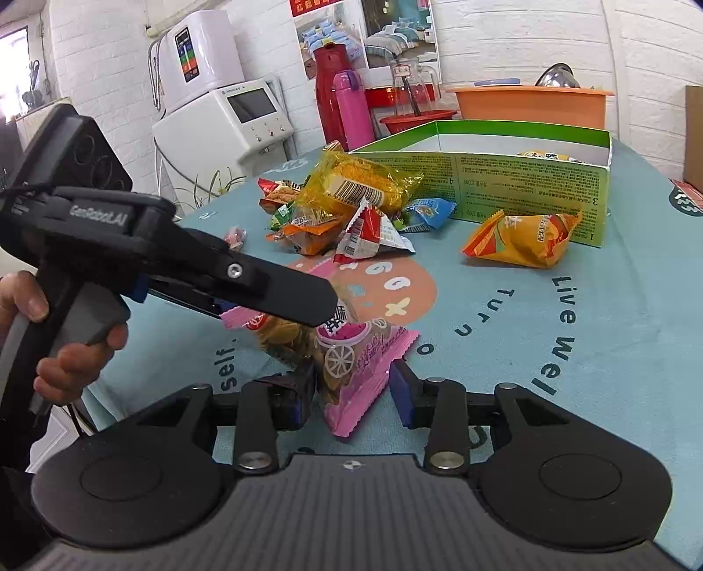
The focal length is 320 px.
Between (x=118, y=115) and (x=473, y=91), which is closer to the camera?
(x=473, y=91)

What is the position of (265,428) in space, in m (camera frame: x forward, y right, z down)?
(0.067, -0.020, 0.032)

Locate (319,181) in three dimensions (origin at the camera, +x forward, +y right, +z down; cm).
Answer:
(25.8, -2.8, -8.5)

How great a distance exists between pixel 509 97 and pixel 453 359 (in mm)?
488

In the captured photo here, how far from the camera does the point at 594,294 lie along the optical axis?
0.17 meters

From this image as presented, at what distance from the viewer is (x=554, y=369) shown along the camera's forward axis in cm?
14.1

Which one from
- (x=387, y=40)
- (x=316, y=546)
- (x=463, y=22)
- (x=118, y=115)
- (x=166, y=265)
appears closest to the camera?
(x=316, y=546)

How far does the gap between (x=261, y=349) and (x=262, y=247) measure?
17.8 centimetres

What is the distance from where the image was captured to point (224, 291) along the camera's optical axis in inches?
4.04

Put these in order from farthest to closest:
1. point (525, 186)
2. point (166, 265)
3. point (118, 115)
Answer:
point (118, 115)
point (525, 186)
point (166, 265)

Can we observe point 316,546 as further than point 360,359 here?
No

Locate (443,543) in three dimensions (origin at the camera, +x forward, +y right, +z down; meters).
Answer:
(0.036, 0.013, 0.038)

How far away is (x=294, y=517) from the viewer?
4.2 centimetres

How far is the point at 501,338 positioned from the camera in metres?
0.17

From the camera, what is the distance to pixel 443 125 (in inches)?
17.76

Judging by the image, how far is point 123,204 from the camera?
74 mm

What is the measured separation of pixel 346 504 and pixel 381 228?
0.23 metres

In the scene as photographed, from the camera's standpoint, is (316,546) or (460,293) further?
(460,293)

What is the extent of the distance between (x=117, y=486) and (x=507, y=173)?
0.29 meters

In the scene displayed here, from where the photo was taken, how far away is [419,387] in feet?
0.32

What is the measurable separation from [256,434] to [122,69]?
4.517ft

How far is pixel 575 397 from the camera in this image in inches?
4.87
